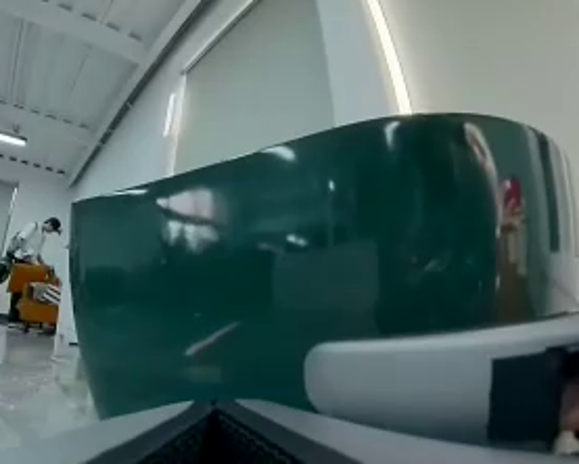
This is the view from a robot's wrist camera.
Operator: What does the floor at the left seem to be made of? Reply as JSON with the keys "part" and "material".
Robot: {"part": "floor", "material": "polished stone or concrete"}
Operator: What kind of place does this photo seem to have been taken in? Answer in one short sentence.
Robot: It seems to be a bright indoor room or workshop with white walls.
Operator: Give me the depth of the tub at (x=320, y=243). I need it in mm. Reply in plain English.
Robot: Maybe 343 millimetres.
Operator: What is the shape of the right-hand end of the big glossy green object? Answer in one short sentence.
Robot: Its right-hand end is smoothly rounded.
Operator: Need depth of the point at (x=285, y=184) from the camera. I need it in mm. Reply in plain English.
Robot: Depth: 371 millimetres.
